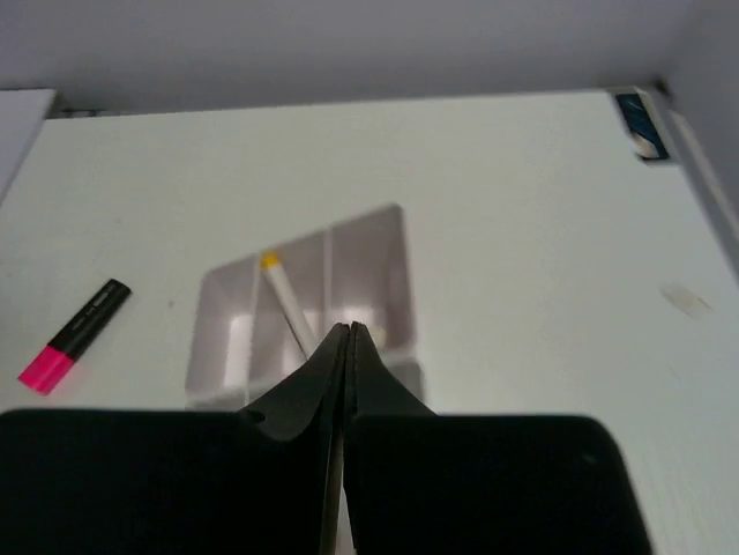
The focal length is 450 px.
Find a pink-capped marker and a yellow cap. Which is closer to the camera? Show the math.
Pink-capped marker: at (58, 357), depth ≈ 35.7 cm
Yellow cap: at (270, 259), depth ≈ 30.1 cm
Comparison: 30.1 < 35.7
Closer: yellow cap
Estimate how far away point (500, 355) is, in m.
0.357
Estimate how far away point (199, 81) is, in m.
0.542
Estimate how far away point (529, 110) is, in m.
0.491
